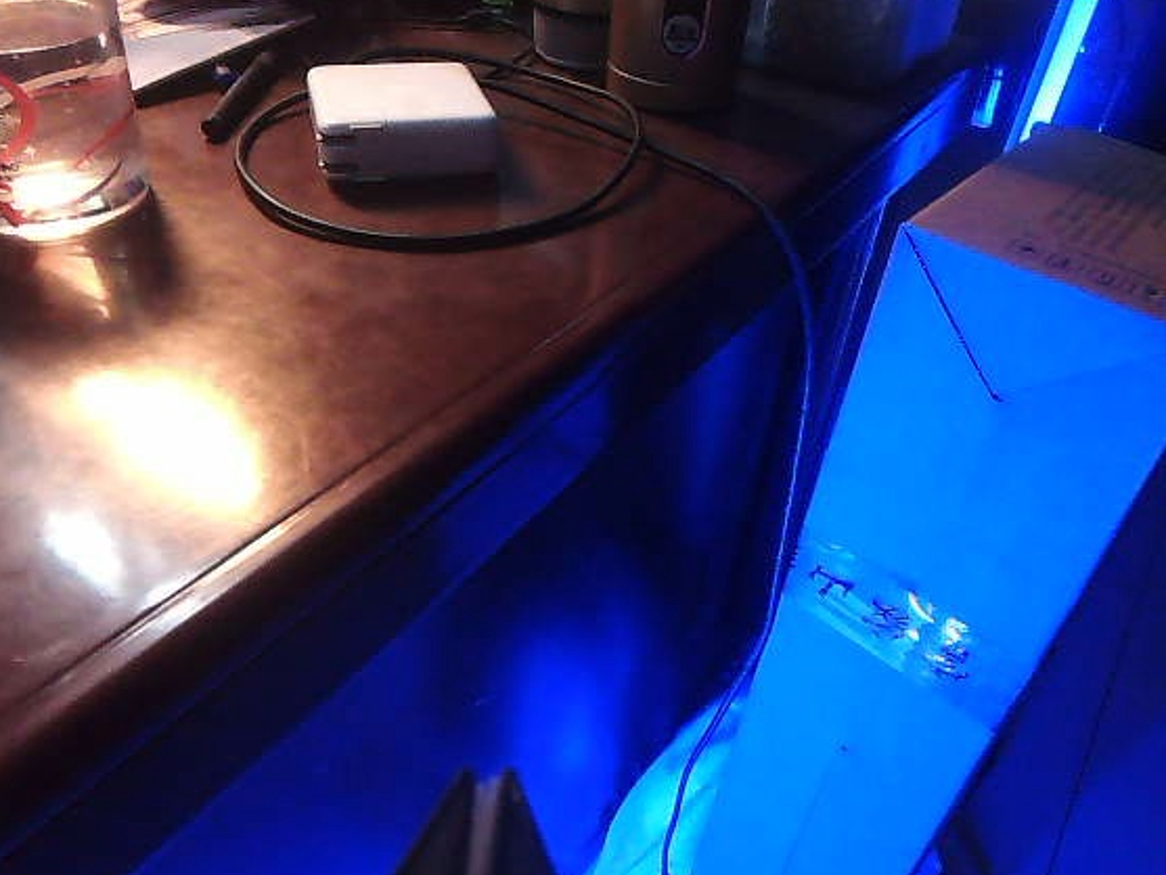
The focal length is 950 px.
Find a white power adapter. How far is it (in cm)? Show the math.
Pixel: (402, 118)
Edge pixels: (314, 124), (494, 117)
Size in pixels = √((494 - 314)² + (124 - 117)²) = 180 px
True size ≈ 7.9 cm
Distance from the camera = focal length · true size / size in pixels = 950 · 7.9 / 180 = 41.7 cm
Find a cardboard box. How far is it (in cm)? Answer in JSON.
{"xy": [1049, 327], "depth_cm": 35.1}
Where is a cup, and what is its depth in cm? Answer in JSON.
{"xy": [7, 42], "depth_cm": 33.3}
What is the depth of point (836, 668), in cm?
49.0
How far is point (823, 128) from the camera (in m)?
0.524
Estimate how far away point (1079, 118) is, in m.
0.703
